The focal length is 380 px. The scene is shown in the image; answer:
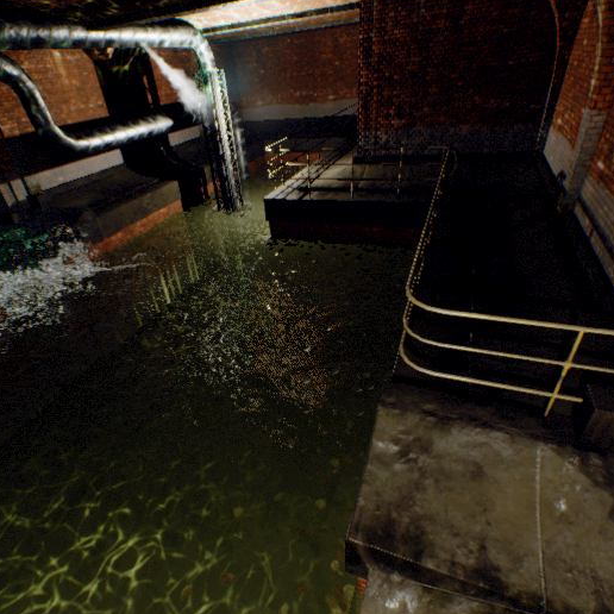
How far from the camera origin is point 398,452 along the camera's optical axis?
3739 millimetres

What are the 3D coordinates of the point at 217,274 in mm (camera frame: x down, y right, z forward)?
(-1504, -4313, 17876)

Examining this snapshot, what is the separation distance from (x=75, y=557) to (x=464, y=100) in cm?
1496

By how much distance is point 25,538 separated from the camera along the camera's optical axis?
26.2 ft

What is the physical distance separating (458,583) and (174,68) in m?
20.5

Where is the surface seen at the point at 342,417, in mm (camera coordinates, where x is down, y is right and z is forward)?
(3150, 959, 10723)

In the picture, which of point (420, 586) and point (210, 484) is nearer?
point (420, 586)

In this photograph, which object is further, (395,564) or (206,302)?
(206,302)

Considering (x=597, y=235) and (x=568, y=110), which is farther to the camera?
(x=568, y=110)

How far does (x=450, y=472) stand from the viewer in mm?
3558

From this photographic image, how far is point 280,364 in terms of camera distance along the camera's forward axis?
12.8m

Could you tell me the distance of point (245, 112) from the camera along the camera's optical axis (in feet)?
75.8

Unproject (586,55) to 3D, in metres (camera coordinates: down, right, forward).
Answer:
(-4.90, 5.43, 8.29)

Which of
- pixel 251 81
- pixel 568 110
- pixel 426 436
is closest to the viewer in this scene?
pixel 426 436

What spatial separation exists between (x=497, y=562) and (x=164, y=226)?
47.3 feet

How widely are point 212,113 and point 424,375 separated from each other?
12.3 meters

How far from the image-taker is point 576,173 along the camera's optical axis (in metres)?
6.92

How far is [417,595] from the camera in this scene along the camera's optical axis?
122 inches

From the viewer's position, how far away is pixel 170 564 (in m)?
7.71

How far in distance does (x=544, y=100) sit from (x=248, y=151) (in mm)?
13204

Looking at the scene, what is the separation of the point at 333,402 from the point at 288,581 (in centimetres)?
498

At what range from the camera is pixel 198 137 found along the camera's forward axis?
1942cm

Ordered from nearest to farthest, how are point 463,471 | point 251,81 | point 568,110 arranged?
point 463,471
point 568,110
point 251,81
